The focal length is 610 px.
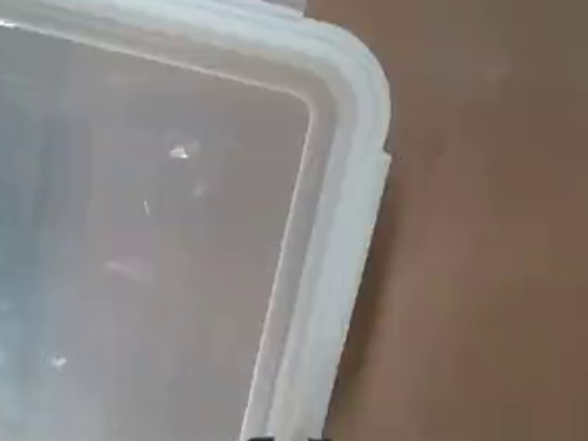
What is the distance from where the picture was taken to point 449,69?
25.5cm

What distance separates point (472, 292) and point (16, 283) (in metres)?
0.19

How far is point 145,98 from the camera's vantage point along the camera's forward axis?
0.24 m

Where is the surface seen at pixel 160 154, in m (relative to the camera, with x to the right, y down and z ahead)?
(-0.052, -0.026, 0.242)

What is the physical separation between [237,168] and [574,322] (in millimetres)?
169

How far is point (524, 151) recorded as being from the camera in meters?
0.26

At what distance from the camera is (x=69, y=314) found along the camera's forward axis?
0.25 metres

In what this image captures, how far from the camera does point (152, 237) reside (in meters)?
0.25

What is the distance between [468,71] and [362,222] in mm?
128

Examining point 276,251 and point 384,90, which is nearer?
point 384,90

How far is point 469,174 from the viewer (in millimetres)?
262

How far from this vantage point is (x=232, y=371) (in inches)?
10.34

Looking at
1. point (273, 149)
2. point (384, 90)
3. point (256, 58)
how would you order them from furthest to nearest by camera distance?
point (273, 149)
point (256, 58)
point (384, 90)

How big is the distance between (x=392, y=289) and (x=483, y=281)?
0.136ft

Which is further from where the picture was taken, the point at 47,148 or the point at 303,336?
the point at 47,148

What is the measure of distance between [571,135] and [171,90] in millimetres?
169

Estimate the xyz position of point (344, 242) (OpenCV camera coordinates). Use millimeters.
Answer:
(13, 6, 159)

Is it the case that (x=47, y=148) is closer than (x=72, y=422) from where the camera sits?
Yes

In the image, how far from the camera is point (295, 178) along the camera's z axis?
24.8 centimetres

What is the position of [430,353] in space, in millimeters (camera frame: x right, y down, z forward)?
(63, 61, 274)

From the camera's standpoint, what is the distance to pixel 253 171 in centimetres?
24.7

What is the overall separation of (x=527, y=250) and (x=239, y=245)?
128 mm

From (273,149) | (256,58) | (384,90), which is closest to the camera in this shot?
(384,90)
